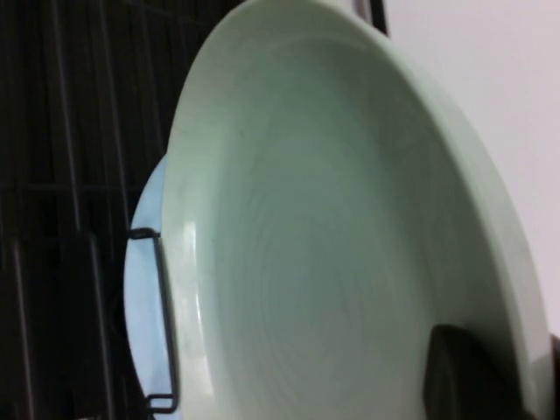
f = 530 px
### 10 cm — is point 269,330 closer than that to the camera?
No.

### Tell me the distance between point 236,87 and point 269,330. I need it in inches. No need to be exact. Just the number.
4

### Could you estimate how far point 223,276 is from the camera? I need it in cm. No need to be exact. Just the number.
25

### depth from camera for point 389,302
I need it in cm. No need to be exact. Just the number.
17

